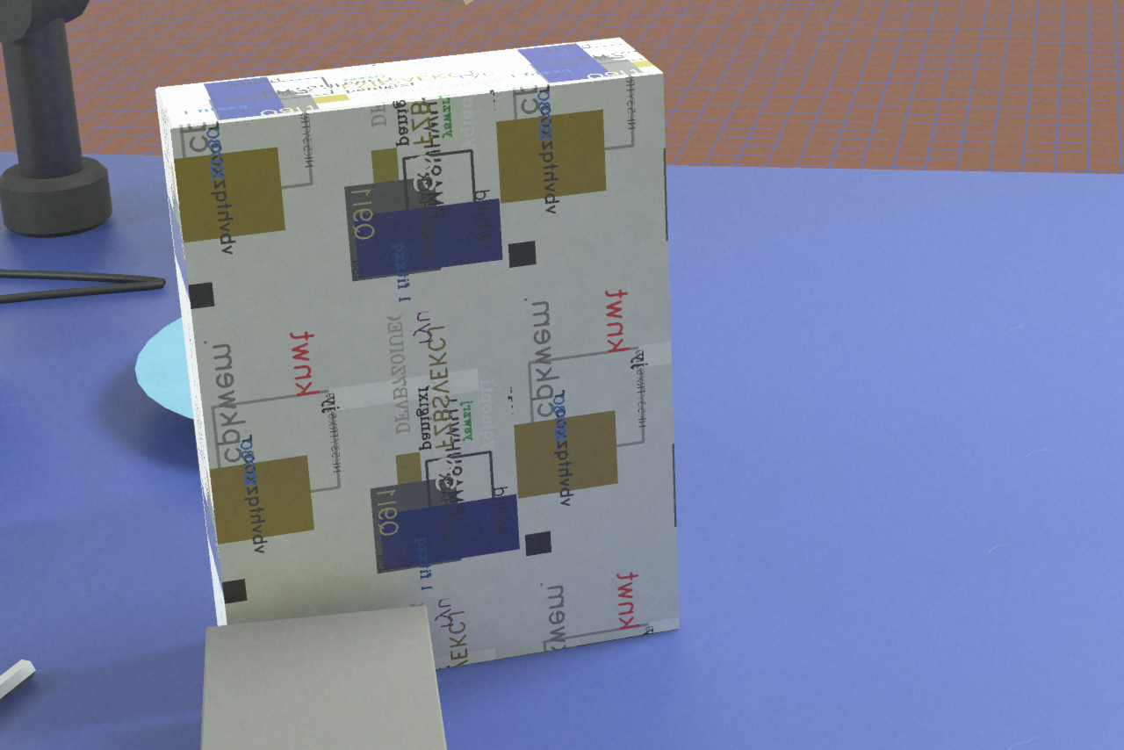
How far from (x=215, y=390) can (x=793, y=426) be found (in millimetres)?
360

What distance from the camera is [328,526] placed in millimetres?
863

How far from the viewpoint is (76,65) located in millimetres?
4852

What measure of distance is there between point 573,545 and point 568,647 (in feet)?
0.148

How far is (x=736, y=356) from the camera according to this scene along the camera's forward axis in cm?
118.7

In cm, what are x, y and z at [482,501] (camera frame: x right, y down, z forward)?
(-3.0, 4.8, 87.5)

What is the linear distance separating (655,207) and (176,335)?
42.4 centimetres

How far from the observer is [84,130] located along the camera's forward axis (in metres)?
4.378

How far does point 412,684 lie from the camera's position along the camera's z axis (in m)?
0.809

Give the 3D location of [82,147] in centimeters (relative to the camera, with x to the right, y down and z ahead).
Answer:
(-89.5, -42.4, 426.6)

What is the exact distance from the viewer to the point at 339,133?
2.653 ft

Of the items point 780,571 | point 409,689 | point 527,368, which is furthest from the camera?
point 780,571

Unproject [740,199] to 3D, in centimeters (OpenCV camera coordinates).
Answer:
(11.2, -11.0, 142.9)

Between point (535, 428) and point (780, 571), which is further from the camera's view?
point (780, 571)

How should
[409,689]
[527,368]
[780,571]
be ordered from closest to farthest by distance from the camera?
1. [409,689]
2. [527,368]
3. [780,571]

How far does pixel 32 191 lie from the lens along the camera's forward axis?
1407 mm

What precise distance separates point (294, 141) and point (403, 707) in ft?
0.663

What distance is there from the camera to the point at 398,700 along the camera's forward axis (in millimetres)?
800

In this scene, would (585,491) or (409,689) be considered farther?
(585,491)

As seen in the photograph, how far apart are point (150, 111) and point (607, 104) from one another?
377.1 centimetres

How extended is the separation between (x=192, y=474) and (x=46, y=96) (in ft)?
1.348

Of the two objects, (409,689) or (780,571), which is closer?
(409,689)

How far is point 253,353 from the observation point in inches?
32.68
